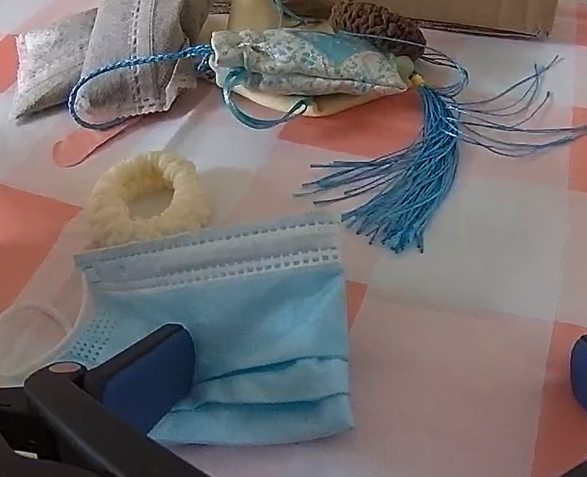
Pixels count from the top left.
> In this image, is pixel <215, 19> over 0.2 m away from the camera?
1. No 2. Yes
2
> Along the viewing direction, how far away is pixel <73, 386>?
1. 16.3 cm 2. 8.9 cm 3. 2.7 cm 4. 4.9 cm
2
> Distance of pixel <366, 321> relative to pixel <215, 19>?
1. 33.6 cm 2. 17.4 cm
2
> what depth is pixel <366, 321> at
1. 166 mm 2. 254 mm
1
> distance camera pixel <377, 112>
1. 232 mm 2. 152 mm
1
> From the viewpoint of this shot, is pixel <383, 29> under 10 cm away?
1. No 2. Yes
1
